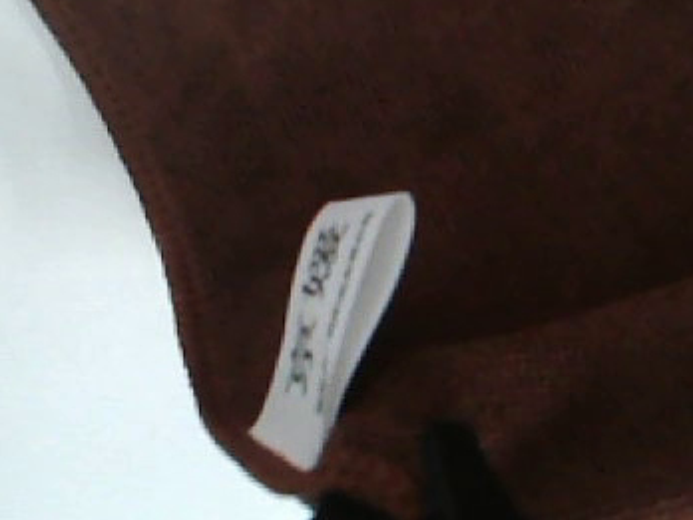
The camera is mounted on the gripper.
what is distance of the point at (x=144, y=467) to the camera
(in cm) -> Roughly 19.8 centimetres.
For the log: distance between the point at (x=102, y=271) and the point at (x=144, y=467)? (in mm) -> ~42 millimetres
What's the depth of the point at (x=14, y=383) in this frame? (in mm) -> That's 191 millimetres.
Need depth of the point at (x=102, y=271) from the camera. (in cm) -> Somewhere near 18.1 centimetres.
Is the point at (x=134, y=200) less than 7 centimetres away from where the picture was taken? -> no
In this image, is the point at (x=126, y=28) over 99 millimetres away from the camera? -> yes
